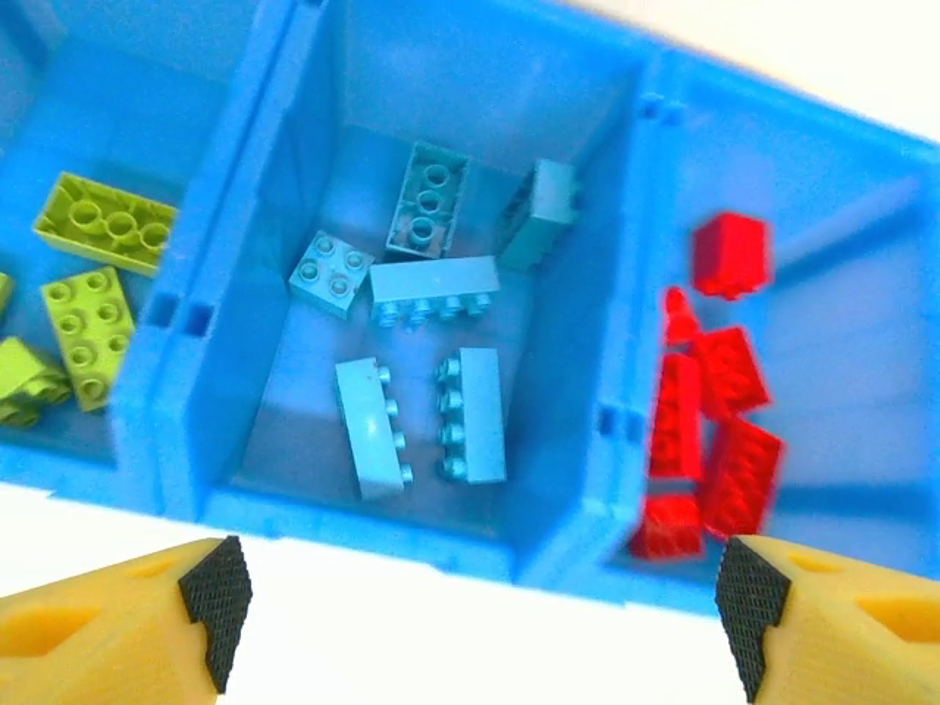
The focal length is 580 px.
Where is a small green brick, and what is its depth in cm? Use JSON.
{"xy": [85, 304], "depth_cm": 26.3}
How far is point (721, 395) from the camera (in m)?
0.317
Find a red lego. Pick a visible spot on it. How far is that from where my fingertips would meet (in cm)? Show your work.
Where the fingertips would meet: at (480, 566), depth ~ 9.4 cm
Red lego: at (732, 243), depth ~ 33.2 cm
Forward = object depth - fingertip depth = 33.2 - 9.4 = 23.8 cm
Right of the fingertips ~ 14.9 cm
Down from the fingertips ~ -9.8 cm
Distance = sqrt(forward**2 + right**2 + down**2) = sqrt(23.8**2 + 14.9**2 + (-9.8)**2) = 29.7 cm
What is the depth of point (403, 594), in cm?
28.0
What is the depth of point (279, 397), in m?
0.284
